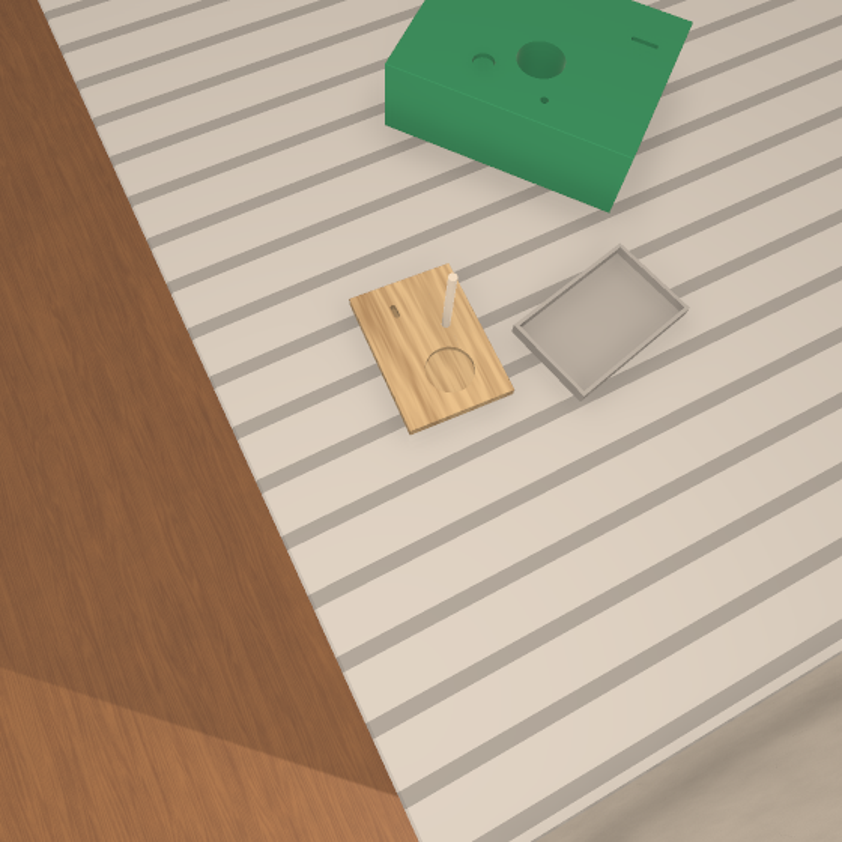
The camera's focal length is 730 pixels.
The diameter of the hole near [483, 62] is 1.8cm.
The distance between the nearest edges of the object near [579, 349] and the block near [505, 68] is 3.6cm.
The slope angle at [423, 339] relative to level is 0 degrees.
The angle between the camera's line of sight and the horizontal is 69 degrees.
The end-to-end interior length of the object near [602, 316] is 10.9cm.
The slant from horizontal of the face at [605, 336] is 0 degrees.
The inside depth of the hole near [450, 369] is 0.5cm.
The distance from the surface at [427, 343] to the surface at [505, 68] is 22.4cm.
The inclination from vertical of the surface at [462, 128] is 0 degrees.
